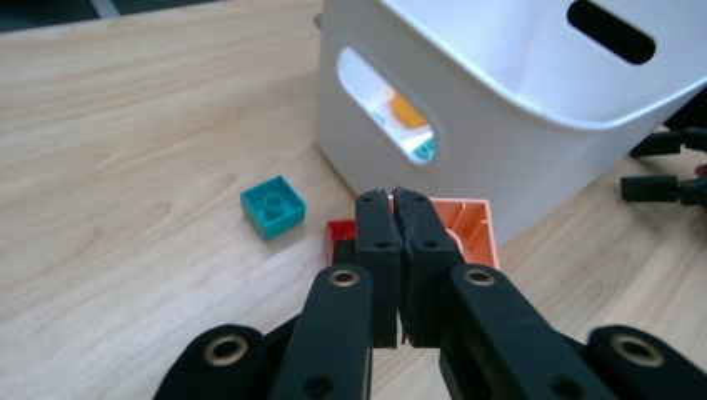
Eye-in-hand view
Depth to the spot at pixel (687, 160), please.

around 395mm

I'd like the distance from the camera to the spot at pixel (264, 134).

around 302mm

Could you estimate how far the spot at pixel (677, 305) is from the camera?

around 278mm

Which is at a greater distance from the camera, the spot at pixel (147, 85) or the spot at pixel (110, 325)?

the spot at pixel (147, 85)

What's the depth of the spot at pixel (330, 194) in this frame?

around 279mm

